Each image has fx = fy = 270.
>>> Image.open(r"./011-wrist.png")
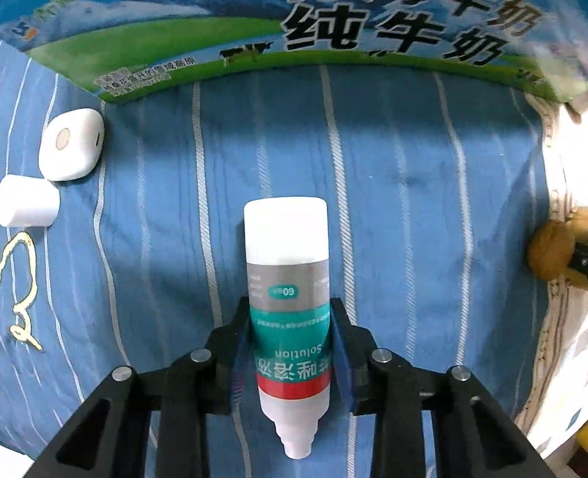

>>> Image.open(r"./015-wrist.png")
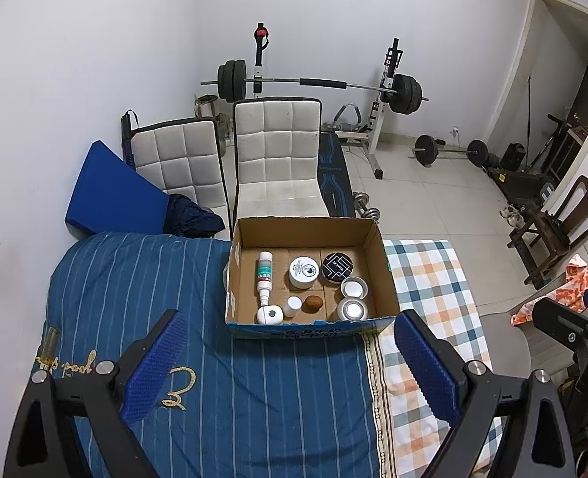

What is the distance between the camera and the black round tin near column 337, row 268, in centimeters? 63.3 cm
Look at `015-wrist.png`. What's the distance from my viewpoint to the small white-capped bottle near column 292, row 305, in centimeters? 55.8 cm
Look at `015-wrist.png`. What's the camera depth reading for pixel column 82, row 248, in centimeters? 57.5 cm
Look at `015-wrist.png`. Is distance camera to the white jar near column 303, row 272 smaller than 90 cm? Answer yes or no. Yes
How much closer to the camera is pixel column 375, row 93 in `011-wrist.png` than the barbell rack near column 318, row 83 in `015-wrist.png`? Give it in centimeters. 154.2 cm
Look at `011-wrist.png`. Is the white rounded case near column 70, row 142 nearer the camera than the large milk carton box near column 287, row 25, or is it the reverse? The large milk carton box
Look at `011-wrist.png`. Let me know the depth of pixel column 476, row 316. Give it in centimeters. 12.1 cm
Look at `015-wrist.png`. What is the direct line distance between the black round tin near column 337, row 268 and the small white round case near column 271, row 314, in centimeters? 19.4 cm
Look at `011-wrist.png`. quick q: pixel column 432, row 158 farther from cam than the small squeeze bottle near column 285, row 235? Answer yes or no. Yes
